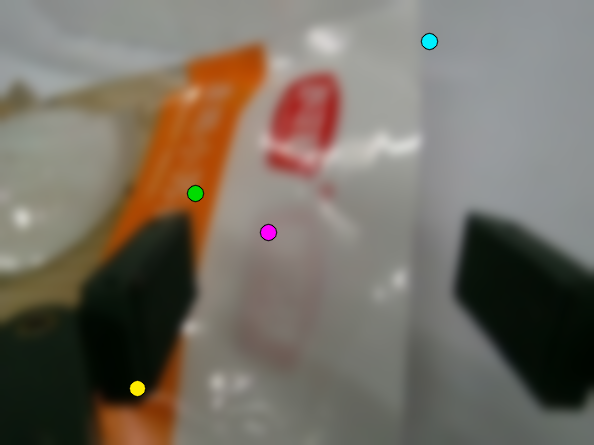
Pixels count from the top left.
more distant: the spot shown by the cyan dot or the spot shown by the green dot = the spot shown by the cyan dot
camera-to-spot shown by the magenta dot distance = 120 millimeters
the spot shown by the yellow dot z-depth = 69 millimeters
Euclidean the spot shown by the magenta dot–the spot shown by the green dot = 29 millimeters
